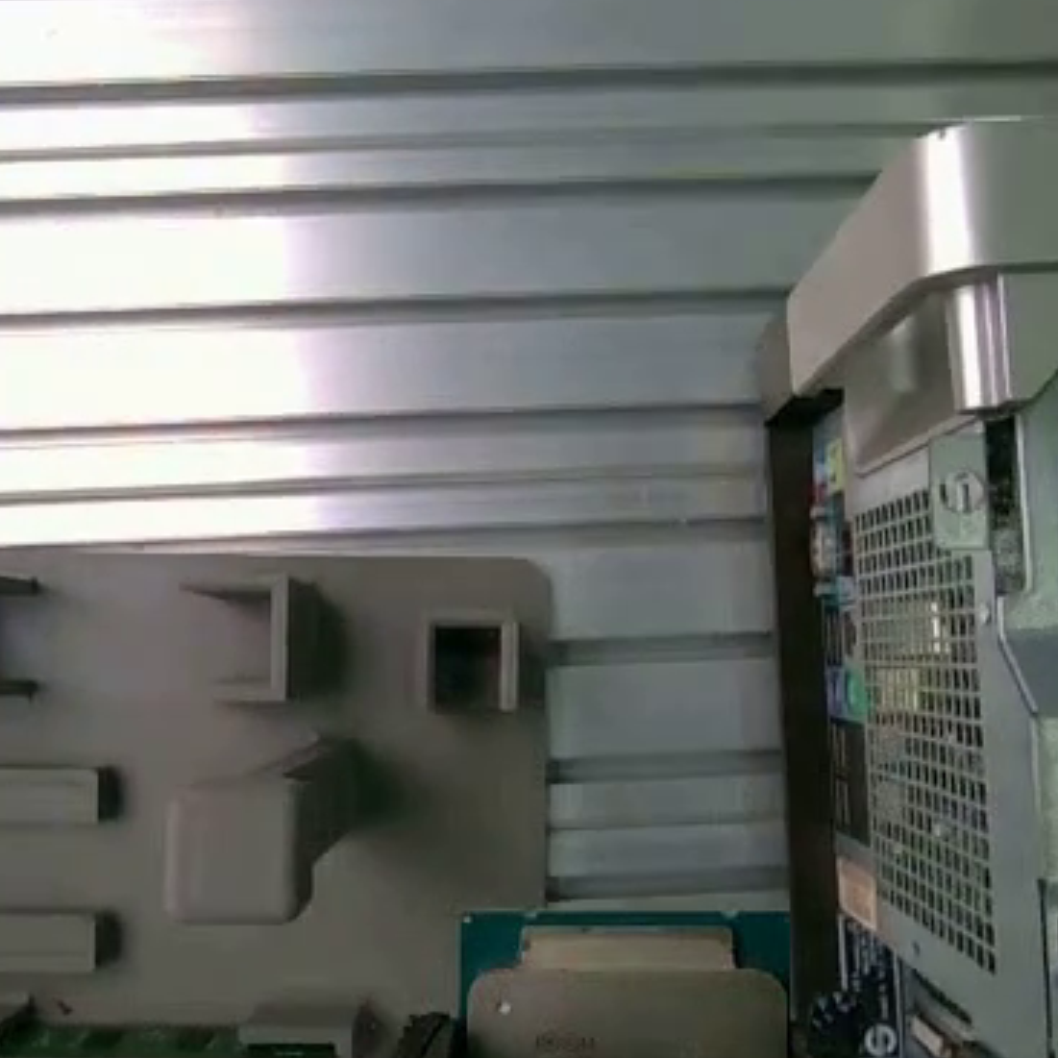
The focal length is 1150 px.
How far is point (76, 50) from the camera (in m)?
0.392
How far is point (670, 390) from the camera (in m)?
0.393
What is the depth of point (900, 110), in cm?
39.6
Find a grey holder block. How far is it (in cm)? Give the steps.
Position in the image: (249, 837)
Edges: (259, 771), (259, 923)
Apparent size = 923 - 771 = 152 px
Physical size ≈ 3.2 cm
Depth = focal length × physical size / apparent size = 1150 × 3.2 / 152 = 24.2 cm
